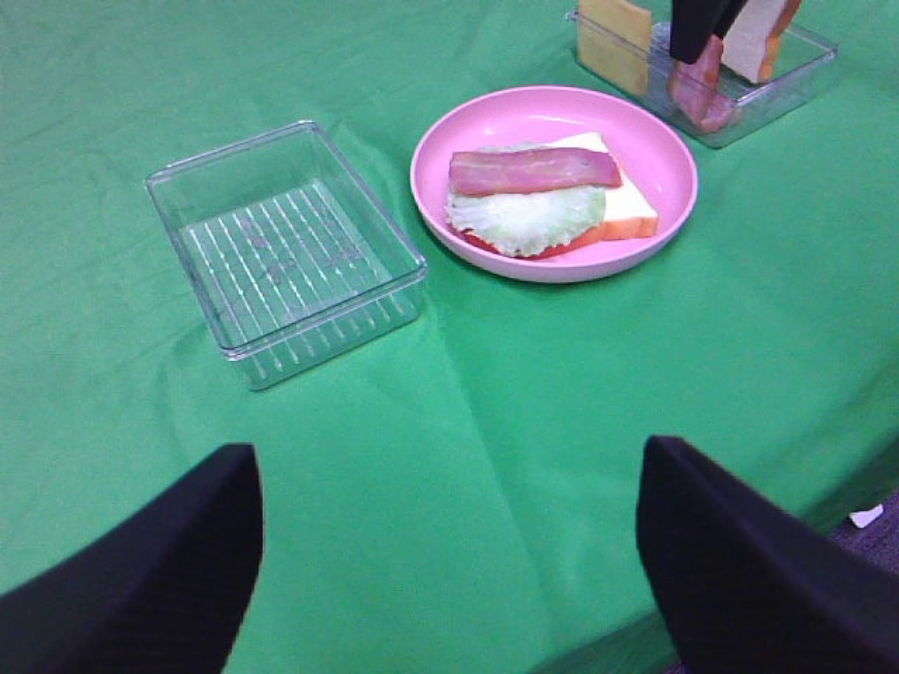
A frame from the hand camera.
Along the gripper's forward direction, how far do the fingertips have left to the sandwich at (535, 202)?
about 38.9 centimeters
So if I just push forward from here, do I pass within 4 centimeters of the sandwich at (535, 202)?
no
